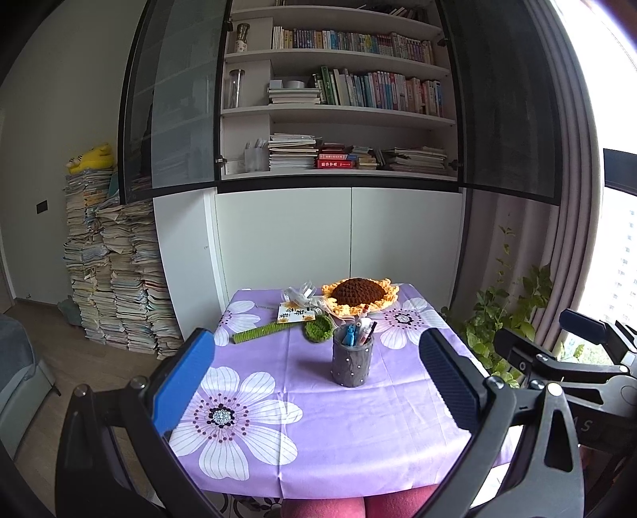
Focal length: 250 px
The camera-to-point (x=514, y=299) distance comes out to 67 cm.
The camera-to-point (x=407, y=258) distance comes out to 100 cm.
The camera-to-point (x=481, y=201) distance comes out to 89 cm.
